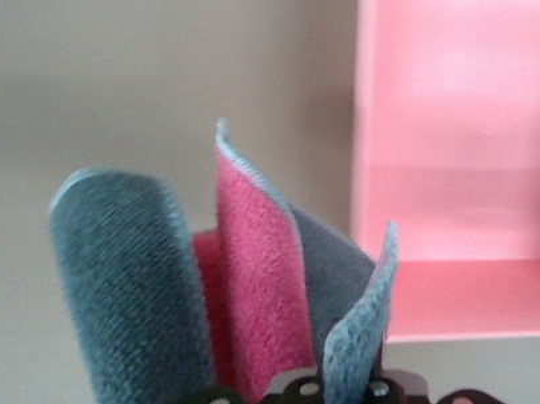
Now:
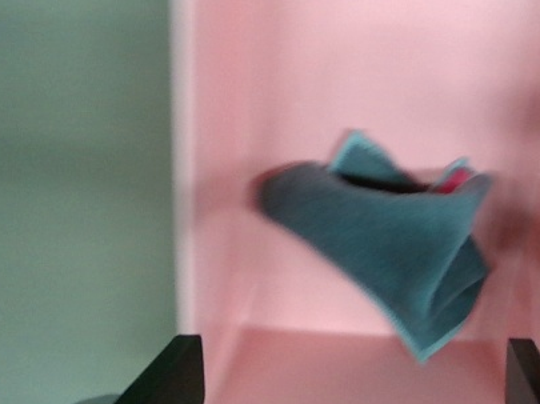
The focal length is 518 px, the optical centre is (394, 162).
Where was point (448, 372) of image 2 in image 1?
[533, 282]
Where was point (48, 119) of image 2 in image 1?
[217, 111]
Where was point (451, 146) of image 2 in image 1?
[531, 107]
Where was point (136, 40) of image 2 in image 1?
[286, 44]
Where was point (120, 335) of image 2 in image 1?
hidden
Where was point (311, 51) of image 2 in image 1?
[423, 41]
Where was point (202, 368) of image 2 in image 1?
on the gripper
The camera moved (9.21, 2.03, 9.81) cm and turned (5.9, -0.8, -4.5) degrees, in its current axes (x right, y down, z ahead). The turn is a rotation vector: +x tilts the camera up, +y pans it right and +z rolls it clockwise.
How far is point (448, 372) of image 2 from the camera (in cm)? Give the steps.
Same point in image 1: (533, 282)
Lens distortion: small
Corrected for the turn = (533, 282) rotated by (-5.9, 0.8, 4.5) degrees = (533, 352)
Disparity in x = 533 - 448 = 85 px
Pixels from centre = 533 - 394 = 139 px
Depth = (focal length * move right - pixels from centre * move ahead) / disparity = (518 * 9.21 - 139 * 9.81) / 85 = (4770.78 - 1363.59) / 85 = 3407.19 / 85 = 40.1 cm
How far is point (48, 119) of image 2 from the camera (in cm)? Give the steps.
Same point in image 1: (217, 111)
Lens distortion: small
Corrected for the turn = (217, 111) rotated by (-5.9, 0.8, 4.5) degrees = (229, 151)
Disparity in x = 229 - 48 = 181 px
Pixels from centre = 229 - 394 = -165 px
Depth = (focal length * move right - pixels from centre * move ahead) / disparity = (518 * 9.21 - (-165) * 9.81) / 181 = (4770.78 - (-1618.65)) / 181 = 6389.43 / 181 = 35.3 cm
